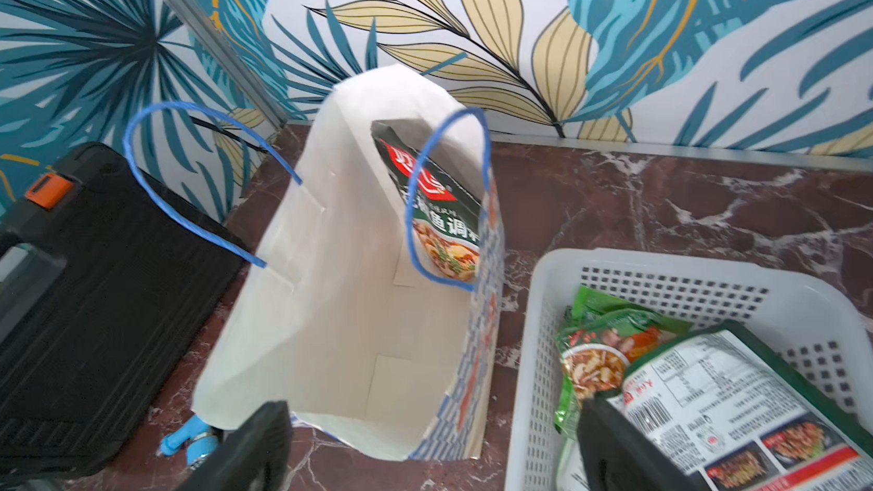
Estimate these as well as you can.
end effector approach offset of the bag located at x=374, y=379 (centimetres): 26.7
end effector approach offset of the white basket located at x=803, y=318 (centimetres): 18.7
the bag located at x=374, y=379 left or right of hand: left
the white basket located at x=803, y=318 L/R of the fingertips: right
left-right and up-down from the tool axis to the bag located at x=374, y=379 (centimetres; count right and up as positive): -8.1, -30.4
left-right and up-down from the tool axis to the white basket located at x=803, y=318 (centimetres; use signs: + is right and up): 33.6, -13.2
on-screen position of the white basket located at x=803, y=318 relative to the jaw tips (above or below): above
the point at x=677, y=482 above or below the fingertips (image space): below
